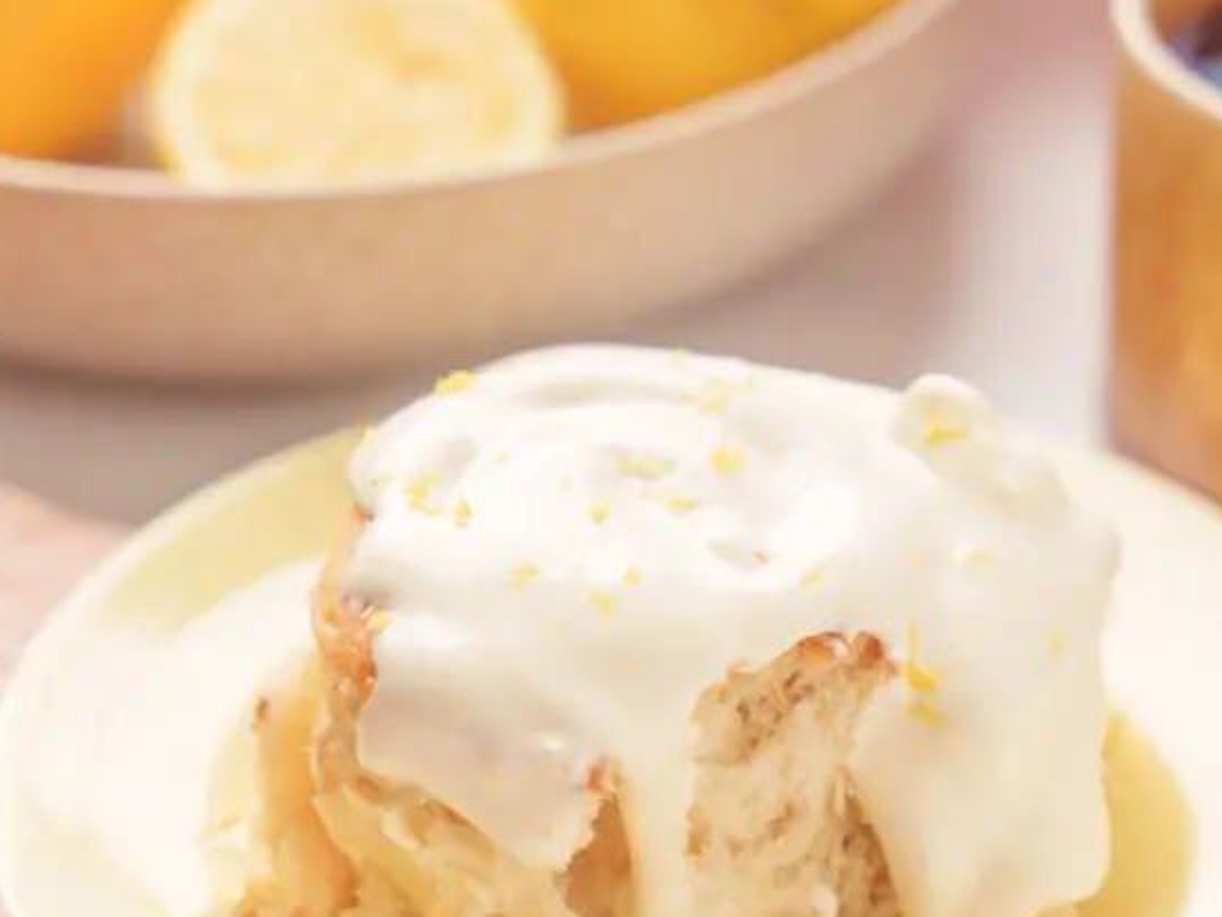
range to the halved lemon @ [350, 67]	57.6 cm.
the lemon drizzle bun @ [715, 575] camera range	44.9 cm.
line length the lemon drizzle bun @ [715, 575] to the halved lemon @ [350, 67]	15.5 cm.
